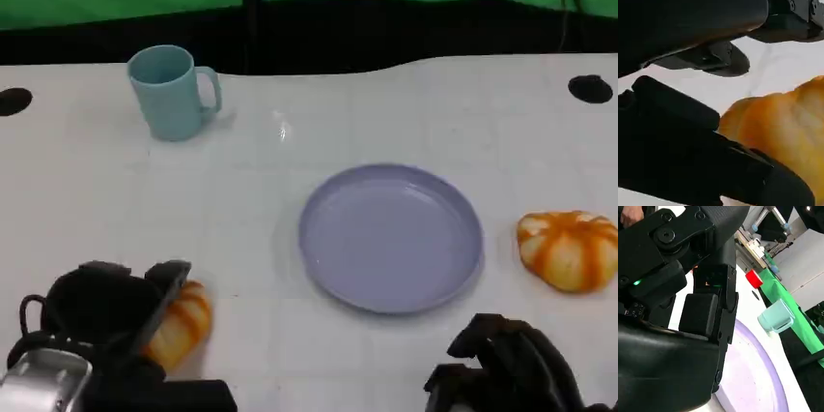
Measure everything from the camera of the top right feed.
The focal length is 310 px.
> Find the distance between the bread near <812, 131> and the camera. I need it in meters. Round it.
Approx. 0.13 meters.
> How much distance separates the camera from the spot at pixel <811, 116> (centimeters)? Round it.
Approx. 14 centimeters.
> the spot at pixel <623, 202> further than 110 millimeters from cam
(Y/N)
Y.
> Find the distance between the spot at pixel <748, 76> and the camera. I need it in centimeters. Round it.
Approx. 32 centimeters.
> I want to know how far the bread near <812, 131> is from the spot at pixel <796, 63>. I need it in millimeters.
Approx. 162 millimeters.
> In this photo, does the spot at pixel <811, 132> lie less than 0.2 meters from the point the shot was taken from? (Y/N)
Y.
